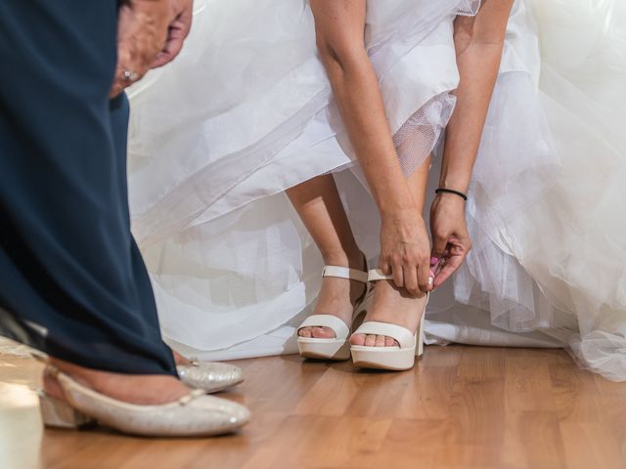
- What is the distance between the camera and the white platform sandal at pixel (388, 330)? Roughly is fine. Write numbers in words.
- seven feet
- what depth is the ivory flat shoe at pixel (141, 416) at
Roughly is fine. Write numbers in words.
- five feet
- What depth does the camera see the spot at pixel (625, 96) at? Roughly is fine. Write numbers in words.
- seven feet
